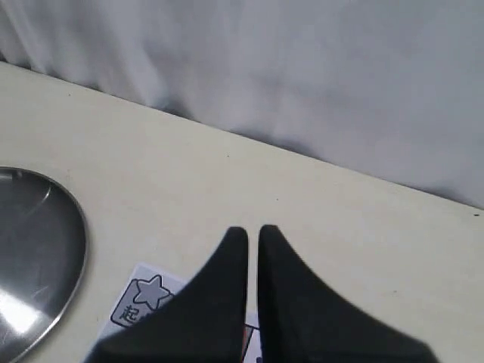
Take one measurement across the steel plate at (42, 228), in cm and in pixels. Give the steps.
Real size ≈ 19.6 cm
Edges: (43, 176), (43, 336)
Size in pixels = 336 - 176 = 160 px
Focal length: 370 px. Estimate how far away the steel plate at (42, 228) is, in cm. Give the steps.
Depth = focal length × real size / size in pixels = 370 × 19.6 / 160 = 45.3 cm
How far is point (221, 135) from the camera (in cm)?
57.0
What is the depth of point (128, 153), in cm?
53.5
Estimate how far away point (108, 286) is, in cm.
42.1
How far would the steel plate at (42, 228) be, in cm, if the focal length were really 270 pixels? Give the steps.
Depth = focal length × real size / size in pixels = 270 × 19.6 / 160 = 33.1 cm
